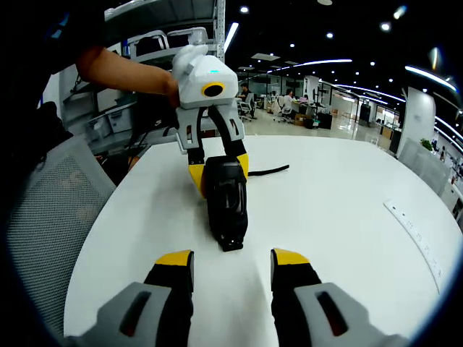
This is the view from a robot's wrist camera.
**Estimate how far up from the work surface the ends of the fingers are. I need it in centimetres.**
Approx. 3.8 centimetres

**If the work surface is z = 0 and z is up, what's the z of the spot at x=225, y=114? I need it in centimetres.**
Approx. 12.6 centimetres

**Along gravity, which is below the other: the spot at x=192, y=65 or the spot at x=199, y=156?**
The spot at x=199, y=156

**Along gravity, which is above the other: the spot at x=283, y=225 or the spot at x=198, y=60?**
The spot at x=198, y=60

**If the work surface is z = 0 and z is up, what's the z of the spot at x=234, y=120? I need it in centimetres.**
Approx. 11.7 centimetres

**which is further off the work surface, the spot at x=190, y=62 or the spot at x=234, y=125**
The spot at x=190, y=62

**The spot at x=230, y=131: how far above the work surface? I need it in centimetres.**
Approx. 10.3 centimetres

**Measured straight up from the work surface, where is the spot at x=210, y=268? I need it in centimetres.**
Approx. 0.0 centimetres

